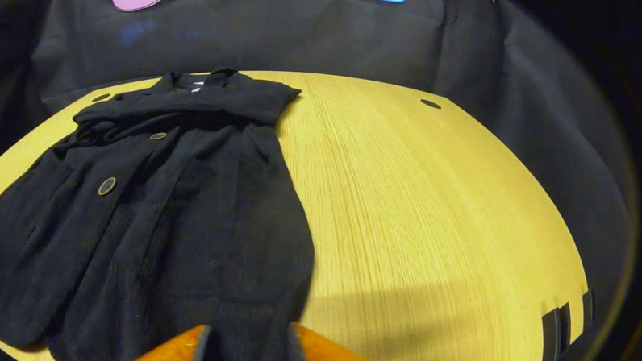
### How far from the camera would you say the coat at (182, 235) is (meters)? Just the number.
0.181

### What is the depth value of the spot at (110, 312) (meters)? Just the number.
0.110

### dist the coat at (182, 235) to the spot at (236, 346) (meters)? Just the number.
0.108

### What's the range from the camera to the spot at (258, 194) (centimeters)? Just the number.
23.3

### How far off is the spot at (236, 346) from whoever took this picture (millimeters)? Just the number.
118

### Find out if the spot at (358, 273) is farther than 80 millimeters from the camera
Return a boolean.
true

